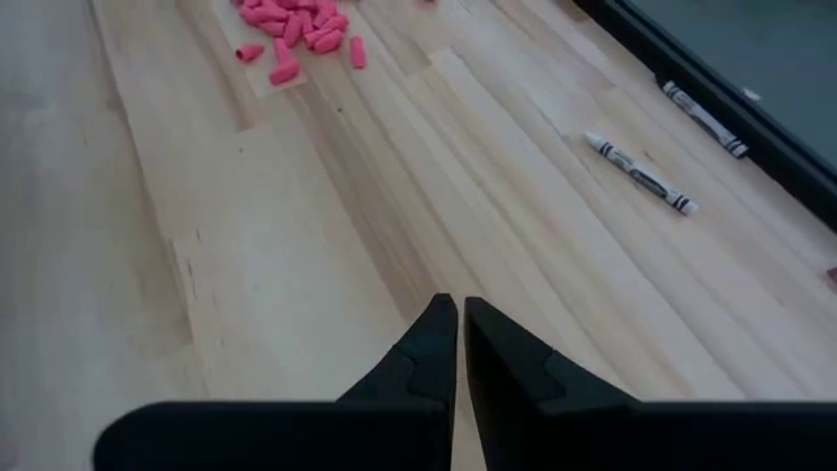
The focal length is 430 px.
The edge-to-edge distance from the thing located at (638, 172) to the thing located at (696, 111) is 60 millimeters.
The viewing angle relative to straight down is 29 degrees.
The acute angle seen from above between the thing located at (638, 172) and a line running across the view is 48 degrees.
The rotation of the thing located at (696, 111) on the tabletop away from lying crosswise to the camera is 61 degrees.
